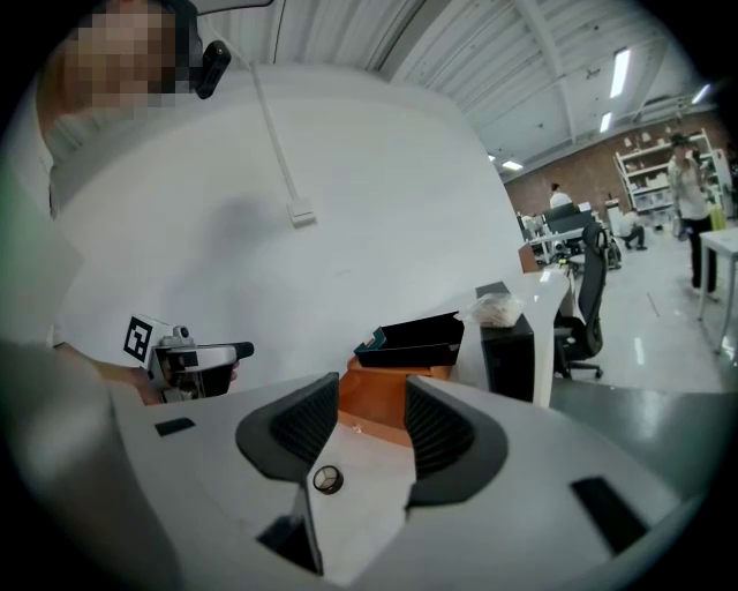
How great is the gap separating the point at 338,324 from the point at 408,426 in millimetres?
559

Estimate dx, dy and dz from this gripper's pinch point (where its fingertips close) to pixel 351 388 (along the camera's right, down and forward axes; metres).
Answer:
(-0.046, 0.213, 0.328)

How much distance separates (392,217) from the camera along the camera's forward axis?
760 millimetres

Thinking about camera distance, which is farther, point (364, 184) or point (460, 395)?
point (364, 184)

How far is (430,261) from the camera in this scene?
2.748 ft

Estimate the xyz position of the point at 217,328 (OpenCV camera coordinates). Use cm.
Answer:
(-50.3, 12.5, 45.7)

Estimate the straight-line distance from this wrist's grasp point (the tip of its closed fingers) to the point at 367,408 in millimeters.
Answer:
344

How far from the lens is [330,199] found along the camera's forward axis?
2.114 ft

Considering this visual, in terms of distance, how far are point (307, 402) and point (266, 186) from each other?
2.436 feet

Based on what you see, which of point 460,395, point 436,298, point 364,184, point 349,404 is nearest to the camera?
point 460,395

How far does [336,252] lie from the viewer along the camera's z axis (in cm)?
64.4

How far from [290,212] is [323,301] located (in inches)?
13.20

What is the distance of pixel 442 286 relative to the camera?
2.824ft

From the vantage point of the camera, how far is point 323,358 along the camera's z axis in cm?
59.8

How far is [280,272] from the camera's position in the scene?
0.56m

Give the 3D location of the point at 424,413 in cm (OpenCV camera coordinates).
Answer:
(3.0, 6.8, 8.2)

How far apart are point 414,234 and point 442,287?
0.30 meters

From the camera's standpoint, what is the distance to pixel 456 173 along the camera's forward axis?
1017 mm

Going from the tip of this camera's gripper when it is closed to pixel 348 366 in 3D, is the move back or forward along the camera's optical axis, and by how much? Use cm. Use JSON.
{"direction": "forward", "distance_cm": 34.0}

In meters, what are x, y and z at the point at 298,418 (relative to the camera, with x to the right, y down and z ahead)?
(-0.030, 0.052, 0.059)

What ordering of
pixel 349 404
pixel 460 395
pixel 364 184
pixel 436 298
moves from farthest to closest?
pixel 436 298 > pixel 364 184 > pixel 349 404 > pixel 460 395

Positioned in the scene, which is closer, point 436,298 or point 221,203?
point 221,203

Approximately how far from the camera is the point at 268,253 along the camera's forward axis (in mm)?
542

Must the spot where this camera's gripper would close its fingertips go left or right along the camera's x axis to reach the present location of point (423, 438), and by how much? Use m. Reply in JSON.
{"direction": "right", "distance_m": 0.037}

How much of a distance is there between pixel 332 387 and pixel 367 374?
37.2 cm
